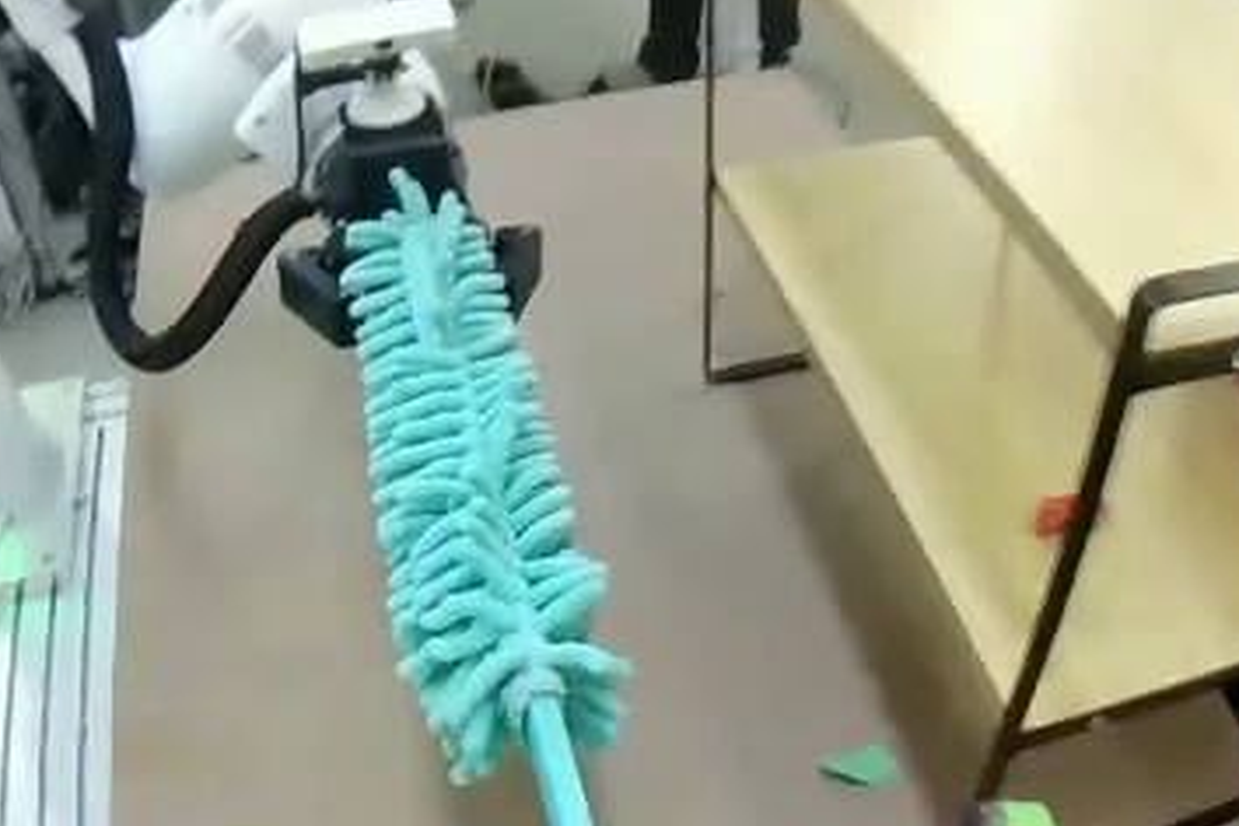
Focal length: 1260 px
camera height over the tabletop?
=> Roughly 55.6 centimetres.
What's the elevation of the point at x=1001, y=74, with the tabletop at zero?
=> Roughly 34.1 centimetres.
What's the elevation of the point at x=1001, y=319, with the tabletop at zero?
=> Roughly 15.9 centimetres.
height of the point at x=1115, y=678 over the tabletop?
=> Roughly 16.0 centimetres.
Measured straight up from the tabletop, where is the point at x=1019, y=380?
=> Roughly 15.9 centimetres.
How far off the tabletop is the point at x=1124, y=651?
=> Roughly 16.0 centimetres.
